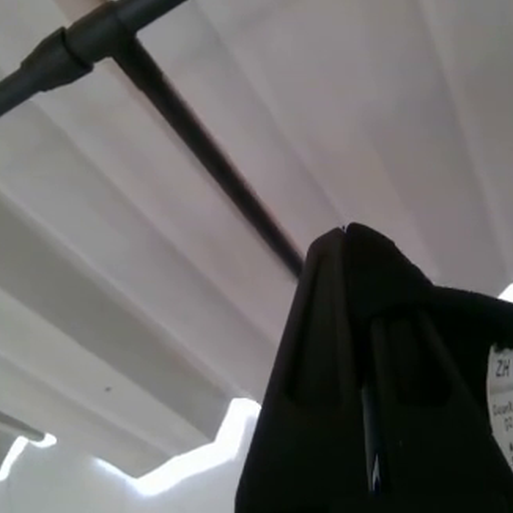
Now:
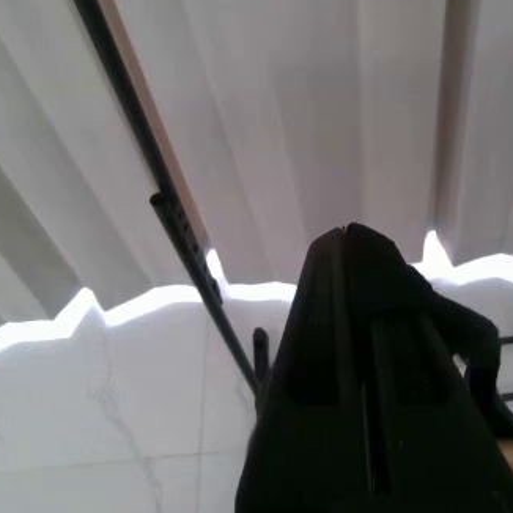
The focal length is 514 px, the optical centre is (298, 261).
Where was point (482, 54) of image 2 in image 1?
out of view
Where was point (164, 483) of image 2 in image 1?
out of view
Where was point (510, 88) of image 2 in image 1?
out of view
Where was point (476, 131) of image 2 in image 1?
out of view
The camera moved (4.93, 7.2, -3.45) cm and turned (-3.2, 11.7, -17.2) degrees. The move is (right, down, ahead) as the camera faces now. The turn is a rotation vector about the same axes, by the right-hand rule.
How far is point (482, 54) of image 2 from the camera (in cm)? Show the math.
Match in image 1: out of view, so can't triangulate
Depth by eye ≈ 91.9 cm
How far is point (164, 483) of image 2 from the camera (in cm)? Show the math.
Match in image 1: out of view, so can't triangulate
Depth by eye ≈ 118.8 cm
